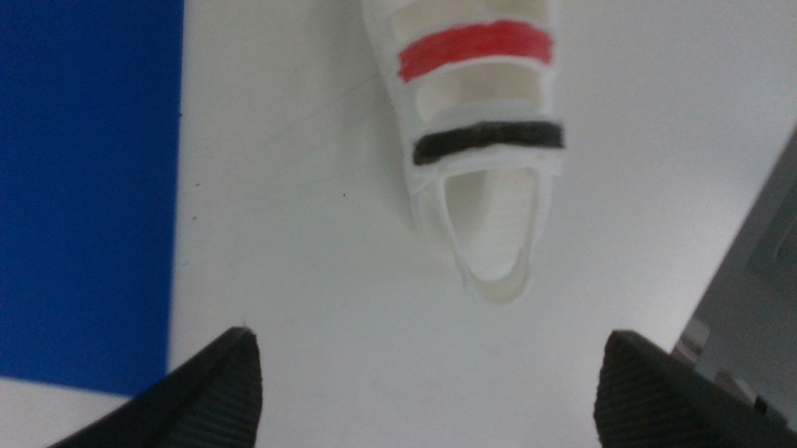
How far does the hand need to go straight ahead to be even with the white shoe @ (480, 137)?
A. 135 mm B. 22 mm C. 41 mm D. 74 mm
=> C. 41 mm
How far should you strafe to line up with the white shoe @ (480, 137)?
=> right 14 mm
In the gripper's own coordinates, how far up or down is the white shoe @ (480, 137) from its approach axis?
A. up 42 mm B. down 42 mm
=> A. up 42 mm
